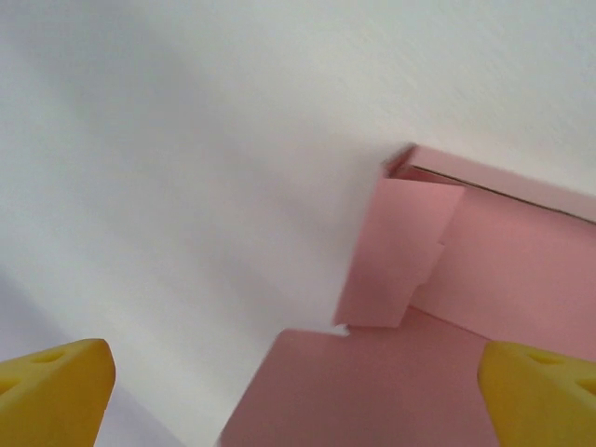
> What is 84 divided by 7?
84 divided by 7 is 12.
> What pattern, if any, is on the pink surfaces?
None, they are plain pink
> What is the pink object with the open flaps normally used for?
It is normally used for holding or packaging things.
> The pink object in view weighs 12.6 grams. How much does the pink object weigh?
The pink object weighs 12.6 grams.
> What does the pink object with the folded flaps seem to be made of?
Thin cardboard or stiff paper
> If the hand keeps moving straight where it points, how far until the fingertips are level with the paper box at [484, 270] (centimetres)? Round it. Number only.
10
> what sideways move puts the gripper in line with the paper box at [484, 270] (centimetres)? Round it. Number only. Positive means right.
10
